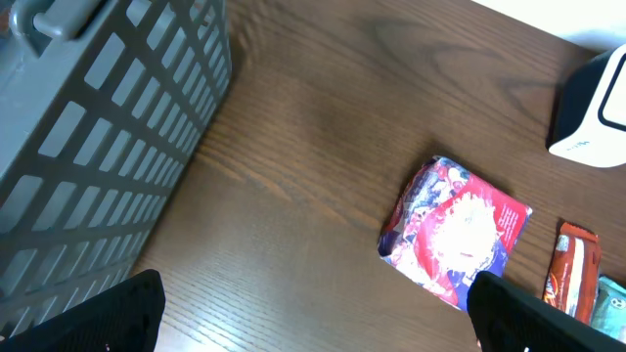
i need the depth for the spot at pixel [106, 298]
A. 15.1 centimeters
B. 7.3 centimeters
B
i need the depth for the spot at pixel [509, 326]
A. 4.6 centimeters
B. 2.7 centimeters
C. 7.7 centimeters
C
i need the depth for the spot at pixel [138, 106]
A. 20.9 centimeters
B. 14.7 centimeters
A
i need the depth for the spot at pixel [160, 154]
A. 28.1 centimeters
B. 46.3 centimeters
A
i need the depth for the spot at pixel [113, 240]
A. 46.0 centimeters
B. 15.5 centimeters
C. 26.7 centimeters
C
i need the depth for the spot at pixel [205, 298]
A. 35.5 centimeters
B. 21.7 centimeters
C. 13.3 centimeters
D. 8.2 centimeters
A
